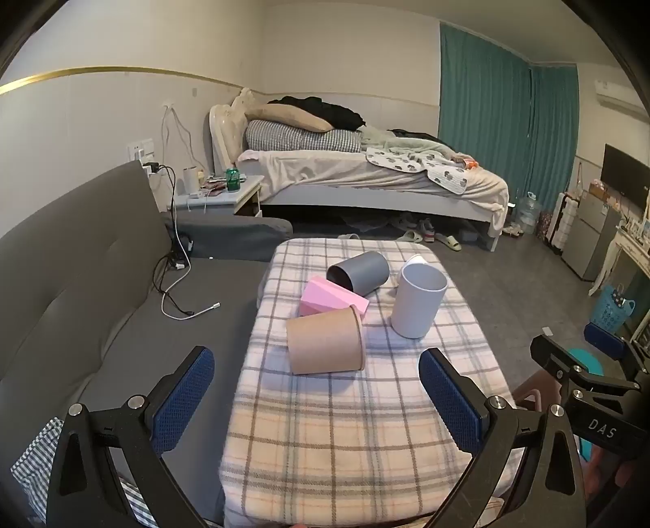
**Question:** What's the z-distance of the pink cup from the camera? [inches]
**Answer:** 14.5 inches

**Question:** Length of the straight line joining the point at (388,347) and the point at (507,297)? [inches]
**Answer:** 54.2 inches

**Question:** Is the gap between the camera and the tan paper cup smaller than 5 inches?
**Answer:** no

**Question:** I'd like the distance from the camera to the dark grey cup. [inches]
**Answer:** 16.3 inches

